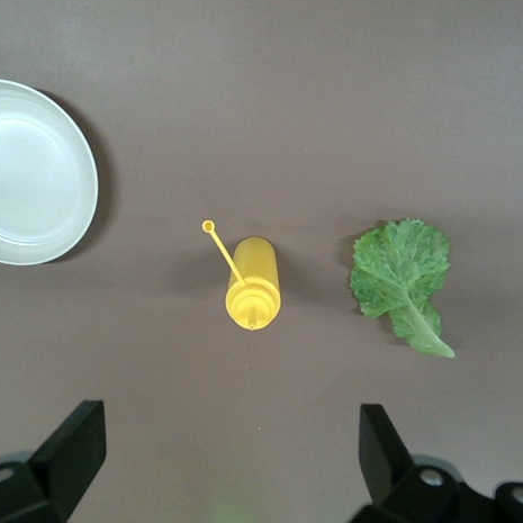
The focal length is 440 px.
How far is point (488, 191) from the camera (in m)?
0.480
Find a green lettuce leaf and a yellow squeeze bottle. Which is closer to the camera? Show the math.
Green lettuce leaf: at (400, 258), depth ≈ 48.7 cm
Yellow squeeze bottle: at (253, 300), depth ≈ 36.3 cm
Depths: 36.3 < 48.7
Answer: yellow squeeze bottle
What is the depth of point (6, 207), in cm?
49.2
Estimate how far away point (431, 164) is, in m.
0.473
